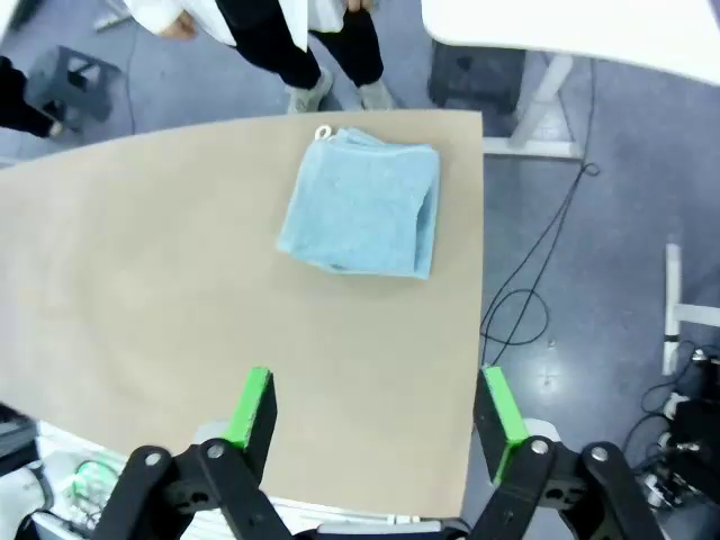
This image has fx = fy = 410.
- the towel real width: 0.189 metres
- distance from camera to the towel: 0.520 metres
